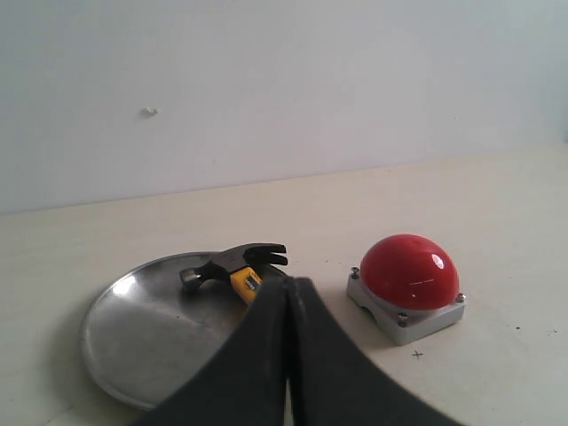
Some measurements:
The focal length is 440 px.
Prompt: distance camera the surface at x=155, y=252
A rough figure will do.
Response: 0.50m

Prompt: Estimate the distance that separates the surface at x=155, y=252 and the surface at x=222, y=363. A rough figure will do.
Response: 0.45m

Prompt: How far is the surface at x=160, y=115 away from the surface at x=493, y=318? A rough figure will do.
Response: 0.46m

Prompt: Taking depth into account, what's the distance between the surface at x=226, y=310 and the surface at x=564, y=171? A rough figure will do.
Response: 0.71m

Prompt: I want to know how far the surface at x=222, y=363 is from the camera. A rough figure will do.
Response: 0.08m

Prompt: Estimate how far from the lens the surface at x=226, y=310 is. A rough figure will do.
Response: 0.42m

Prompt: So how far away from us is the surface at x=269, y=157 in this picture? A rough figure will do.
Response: 0.68m

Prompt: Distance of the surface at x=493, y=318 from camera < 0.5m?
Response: yep

